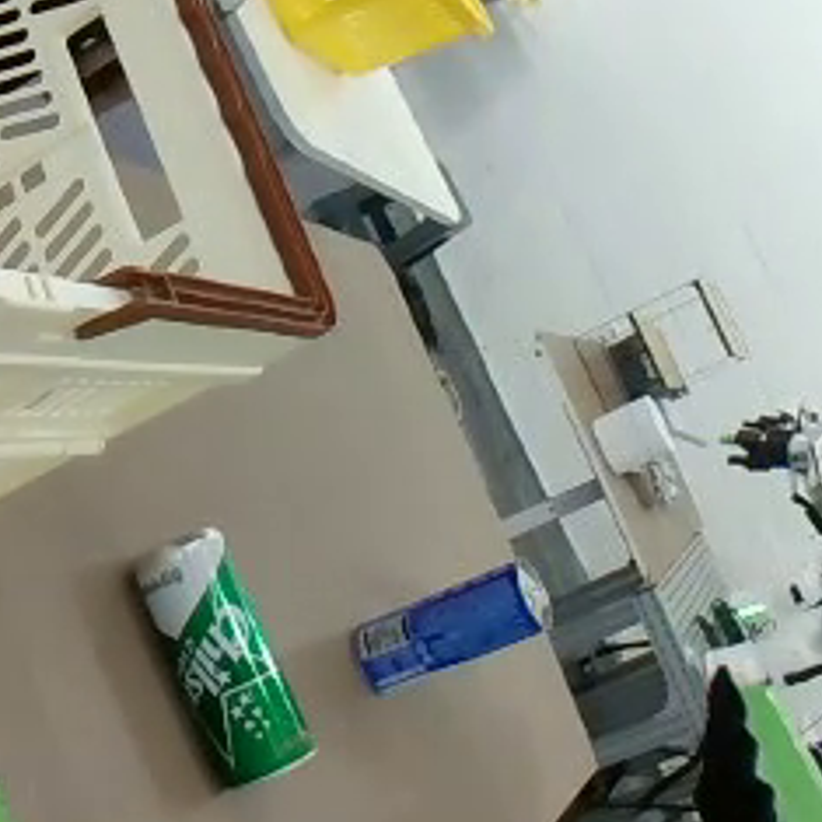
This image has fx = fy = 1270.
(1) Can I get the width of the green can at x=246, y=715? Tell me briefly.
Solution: Looks like 49 mm.
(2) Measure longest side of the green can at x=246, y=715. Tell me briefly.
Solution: Estimated 131 mm.
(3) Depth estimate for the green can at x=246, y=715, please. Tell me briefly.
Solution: Depth: 639 mm.
